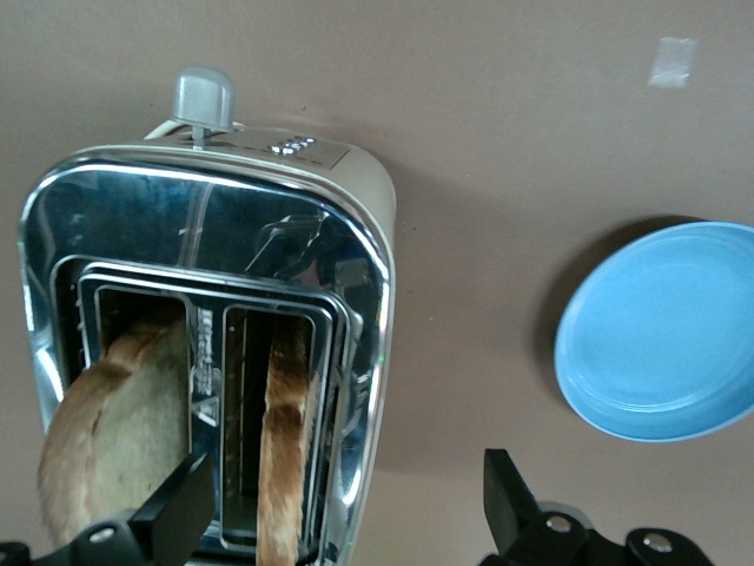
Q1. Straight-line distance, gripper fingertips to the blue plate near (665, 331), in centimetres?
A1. Around 33.1 cm.

